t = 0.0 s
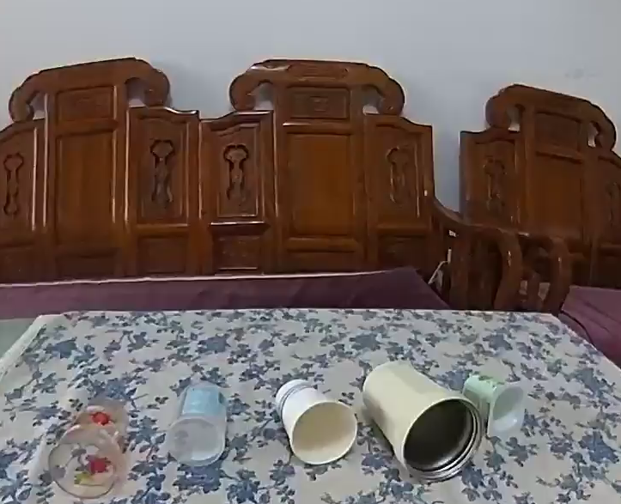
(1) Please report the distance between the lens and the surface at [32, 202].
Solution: 149cm
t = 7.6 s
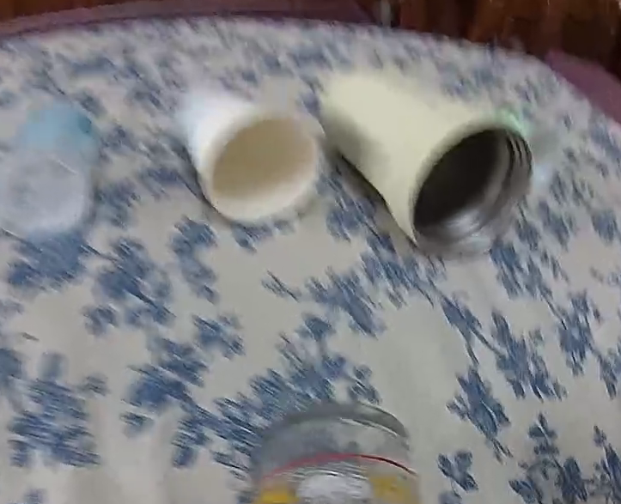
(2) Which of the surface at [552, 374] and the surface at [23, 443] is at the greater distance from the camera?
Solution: the surface at [552, 374]
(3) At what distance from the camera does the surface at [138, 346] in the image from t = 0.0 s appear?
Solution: 76cm
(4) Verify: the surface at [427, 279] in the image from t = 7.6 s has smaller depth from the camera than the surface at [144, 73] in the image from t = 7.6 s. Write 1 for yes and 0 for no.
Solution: 1
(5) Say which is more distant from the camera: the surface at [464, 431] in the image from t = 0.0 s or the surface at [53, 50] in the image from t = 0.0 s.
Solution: the surface at [53, 50] in the image from t = 0.0 s
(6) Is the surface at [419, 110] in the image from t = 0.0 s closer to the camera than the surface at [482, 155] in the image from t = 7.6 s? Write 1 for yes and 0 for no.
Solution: 0
